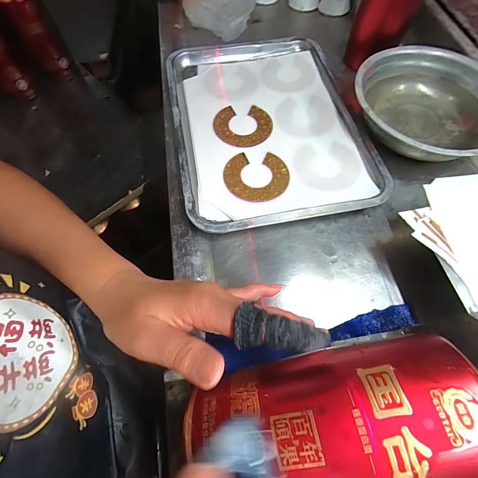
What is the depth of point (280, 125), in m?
0.381
